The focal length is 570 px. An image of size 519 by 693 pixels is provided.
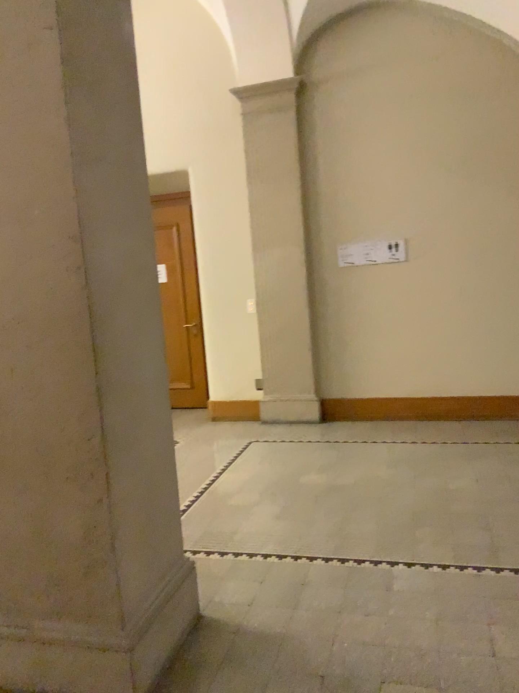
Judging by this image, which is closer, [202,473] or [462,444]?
[202,473]

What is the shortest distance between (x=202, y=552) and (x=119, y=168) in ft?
6.66

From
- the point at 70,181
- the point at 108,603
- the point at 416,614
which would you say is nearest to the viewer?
the point at 70,181

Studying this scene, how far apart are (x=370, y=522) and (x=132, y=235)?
7.01ft

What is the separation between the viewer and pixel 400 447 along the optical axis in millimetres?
4645

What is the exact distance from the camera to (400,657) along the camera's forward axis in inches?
83.5

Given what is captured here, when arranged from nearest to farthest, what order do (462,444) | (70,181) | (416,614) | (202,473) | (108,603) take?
(70,181) < (108,603) < (416,614) < (202,473) < (462,444)

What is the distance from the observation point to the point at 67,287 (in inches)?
74.7

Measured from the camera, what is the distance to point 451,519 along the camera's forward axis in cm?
324

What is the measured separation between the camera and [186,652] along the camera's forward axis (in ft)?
7.38

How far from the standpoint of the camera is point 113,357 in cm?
201

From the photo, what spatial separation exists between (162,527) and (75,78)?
1.64 metres

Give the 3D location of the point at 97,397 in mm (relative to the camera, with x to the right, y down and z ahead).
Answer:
(-539, 197, 1919)

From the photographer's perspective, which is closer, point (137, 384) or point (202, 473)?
point (137, 384)

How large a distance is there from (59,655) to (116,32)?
7.34 ft

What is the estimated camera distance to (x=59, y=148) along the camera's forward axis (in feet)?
6.04

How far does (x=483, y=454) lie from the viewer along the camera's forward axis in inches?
168

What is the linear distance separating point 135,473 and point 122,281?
707 mm

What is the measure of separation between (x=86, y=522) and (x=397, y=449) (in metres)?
3.12

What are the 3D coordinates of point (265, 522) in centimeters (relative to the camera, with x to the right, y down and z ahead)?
(4, 108, 338)

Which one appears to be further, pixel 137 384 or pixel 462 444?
pixel 462 444

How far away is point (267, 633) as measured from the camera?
232 centimetres

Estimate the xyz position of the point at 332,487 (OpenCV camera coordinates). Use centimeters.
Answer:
(50, 100, 387)
